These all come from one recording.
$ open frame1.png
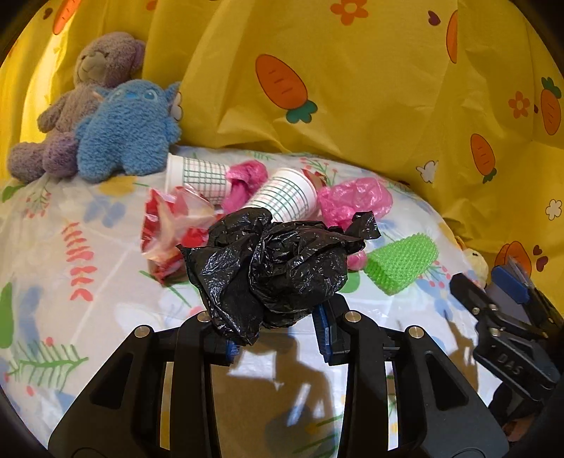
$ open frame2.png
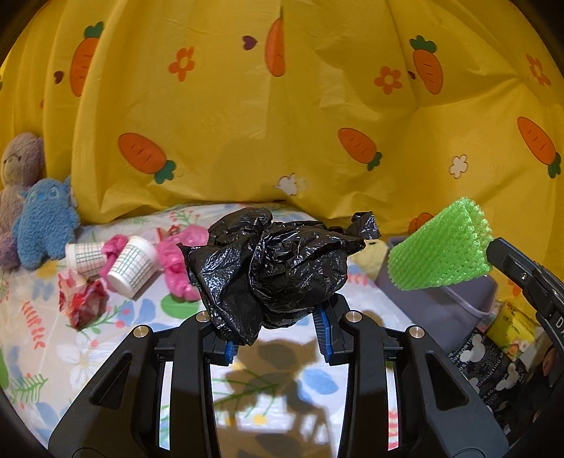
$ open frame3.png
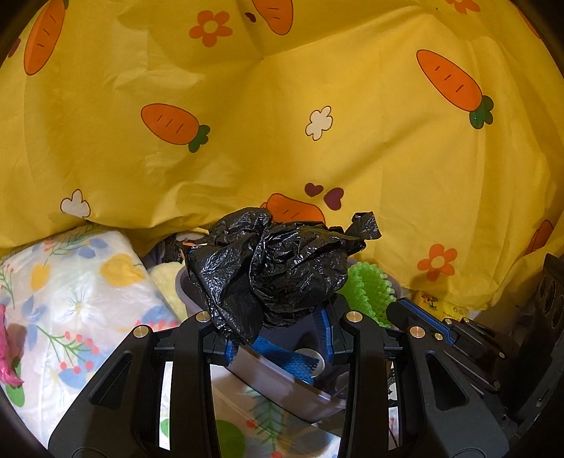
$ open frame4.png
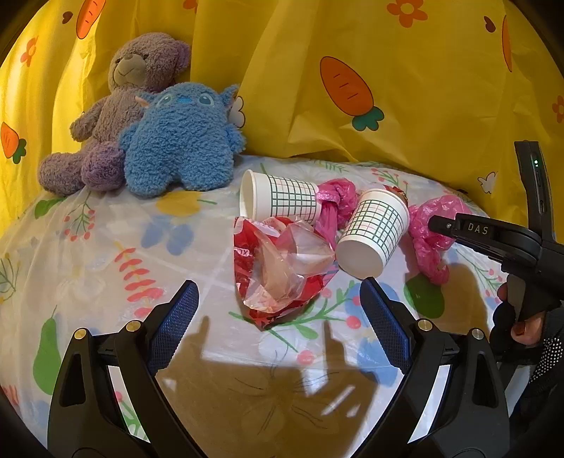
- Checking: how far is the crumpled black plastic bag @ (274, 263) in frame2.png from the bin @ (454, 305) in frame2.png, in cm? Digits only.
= 28.9
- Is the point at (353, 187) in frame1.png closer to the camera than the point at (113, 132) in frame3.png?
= yes
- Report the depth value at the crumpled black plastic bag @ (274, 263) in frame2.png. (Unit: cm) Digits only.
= 8.6
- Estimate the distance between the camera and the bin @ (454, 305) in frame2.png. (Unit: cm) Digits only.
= 20.6
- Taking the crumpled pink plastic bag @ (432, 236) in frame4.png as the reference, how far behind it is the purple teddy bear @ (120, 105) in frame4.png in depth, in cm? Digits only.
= 9.6
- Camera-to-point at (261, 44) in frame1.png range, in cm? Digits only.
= 28.4
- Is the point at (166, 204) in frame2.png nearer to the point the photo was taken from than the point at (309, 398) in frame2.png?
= no
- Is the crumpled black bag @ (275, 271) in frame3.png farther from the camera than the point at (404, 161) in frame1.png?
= no
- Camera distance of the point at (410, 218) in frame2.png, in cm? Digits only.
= 56.0
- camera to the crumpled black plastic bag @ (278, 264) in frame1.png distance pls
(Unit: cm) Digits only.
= 8.5
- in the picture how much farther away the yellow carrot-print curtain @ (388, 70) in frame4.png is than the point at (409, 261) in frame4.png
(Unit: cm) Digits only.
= 5.2
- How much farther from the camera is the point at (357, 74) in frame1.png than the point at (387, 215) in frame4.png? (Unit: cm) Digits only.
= 11.3
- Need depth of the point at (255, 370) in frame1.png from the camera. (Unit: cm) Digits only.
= 12.8
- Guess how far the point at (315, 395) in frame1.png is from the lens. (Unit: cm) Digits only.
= 11.8
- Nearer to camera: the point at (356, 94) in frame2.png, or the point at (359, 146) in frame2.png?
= point at (356, 94) in frame2.png
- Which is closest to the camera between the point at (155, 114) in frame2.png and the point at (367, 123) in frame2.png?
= point at (155, 114) in frame2.png
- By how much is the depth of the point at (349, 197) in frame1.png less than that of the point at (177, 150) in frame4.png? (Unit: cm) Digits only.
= 3.3
